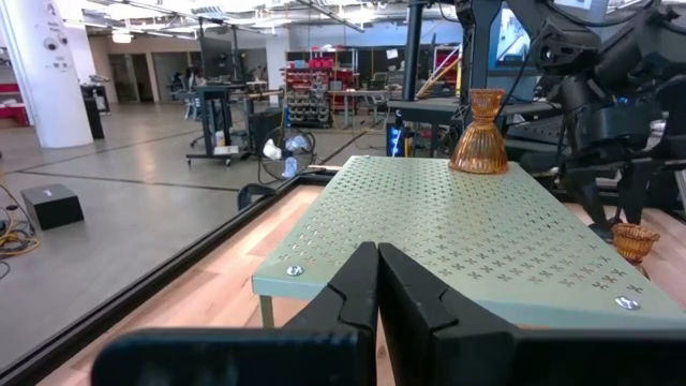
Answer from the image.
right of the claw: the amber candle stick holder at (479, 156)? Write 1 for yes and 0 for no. 1
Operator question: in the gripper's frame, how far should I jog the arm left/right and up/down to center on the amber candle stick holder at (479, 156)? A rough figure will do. The alignment correction needed for the amber candle stick holder at (479, 156) in the end effector's frame is 13 cm to the right and 3 cm down.
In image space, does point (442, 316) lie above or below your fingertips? Point (442, 316) appears below the fingertips in the image.
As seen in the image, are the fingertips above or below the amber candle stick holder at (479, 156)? The fingertips appear below the amber candle stick holder at (479, 156) in the image.
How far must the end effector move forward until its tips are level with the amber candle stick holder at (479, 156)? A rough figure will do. The amber candle stick holder at (479, 156) is 25 cm ahead.
